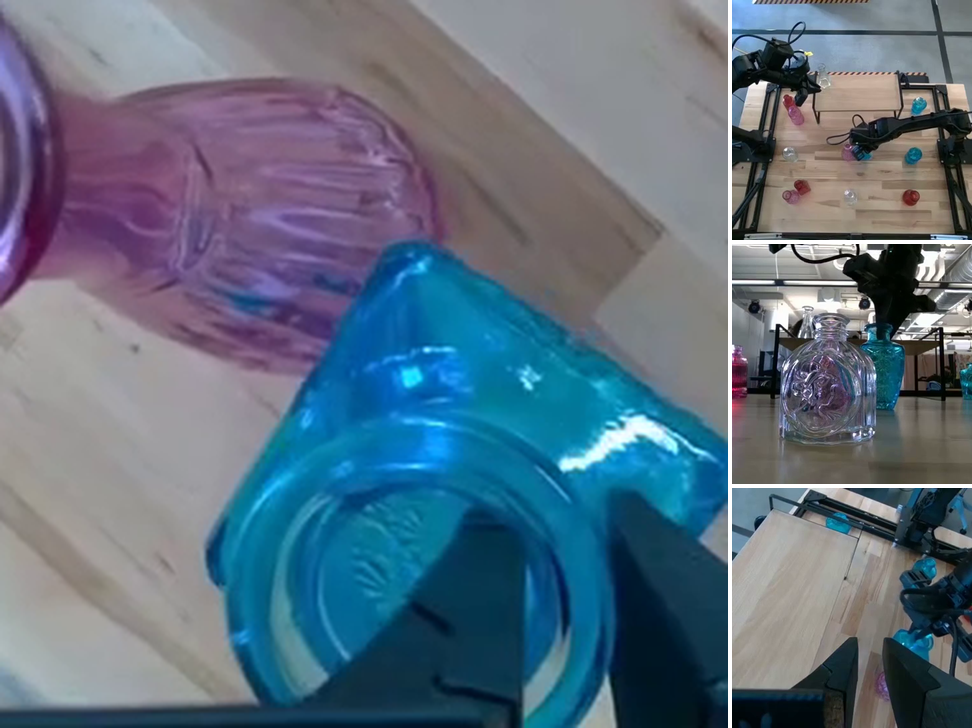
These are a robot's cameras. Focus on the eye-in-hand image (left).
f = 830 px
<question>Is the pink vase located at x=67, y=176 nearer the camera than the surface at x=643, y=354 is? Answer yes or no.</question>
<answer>Yes.</answer>
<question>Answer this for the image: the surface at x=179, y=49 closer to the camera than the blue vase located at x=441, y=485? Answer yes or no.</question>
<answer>No.</answer>
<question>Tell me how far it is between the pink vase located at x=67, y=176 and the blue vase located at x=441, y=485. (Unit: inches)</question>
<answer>Approximately 2.1 inches.</answer>
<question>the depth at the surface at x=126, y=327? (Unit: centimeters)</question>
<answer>Approximately 24.0 centimeters.</answer>
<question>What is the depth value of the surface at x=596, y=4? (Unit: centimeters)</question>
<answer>Approximately 20.1 centimeters.</answer>
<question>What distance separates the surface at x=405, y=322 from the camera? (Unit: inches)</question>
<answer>Approximately 4.8 inches.</answer>
